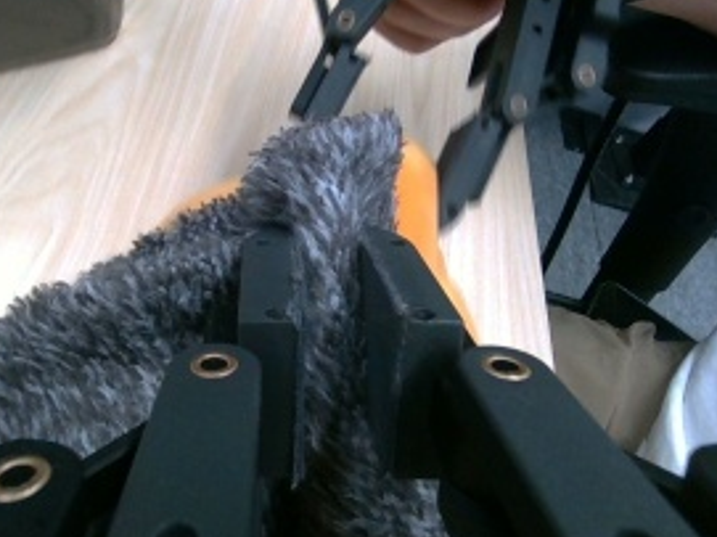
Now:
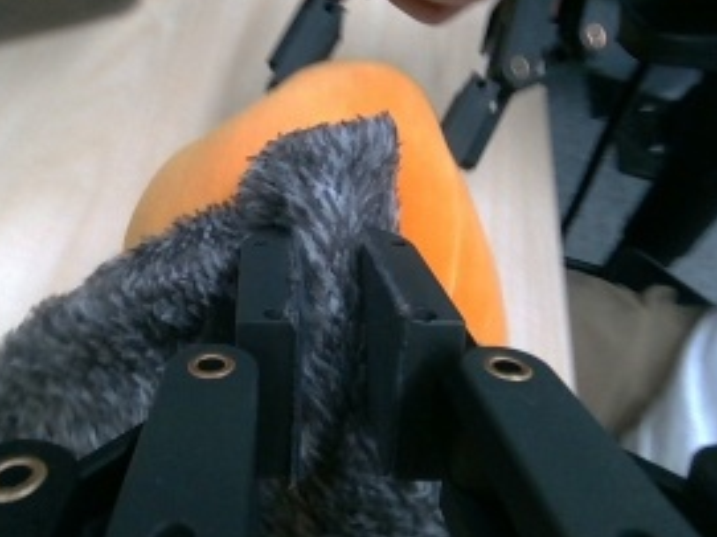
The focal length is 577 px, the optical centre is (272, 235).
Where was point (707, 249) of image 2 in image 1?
[684, 281]
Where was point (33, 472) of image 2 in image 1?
on the gripper
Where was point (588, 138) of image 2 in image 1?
[568, 172]
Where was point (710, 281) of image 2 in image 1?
[687, 311]
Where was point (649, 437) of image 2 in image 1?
hidden
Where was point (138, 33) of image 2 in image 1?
[113, 68]
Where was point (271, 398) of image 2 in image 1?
on the gripper
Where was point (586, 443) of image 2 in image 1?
on the gripper
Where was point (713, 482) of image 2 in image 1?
on the gripper
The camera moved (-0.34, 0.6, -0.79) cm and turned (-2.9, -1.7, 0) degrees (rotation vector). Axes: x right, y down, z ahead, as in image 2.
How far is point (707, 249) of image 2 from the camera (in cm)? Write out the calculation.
In image 1: (684, 281)
Lens distortion: small
With the camera's turn undone = (684, 281) rotated by (2.9, 1.7, 0) degrees = (709, 252)
Parallax in y = 252 − 249 = 3 px, too small to triangulate
Depth ≈ 119.9 cm
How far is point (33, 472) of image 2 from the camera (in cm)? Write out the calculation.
In image 1: it moves with the camera, so can't triangulate
Depth ≈ 5.9 cm
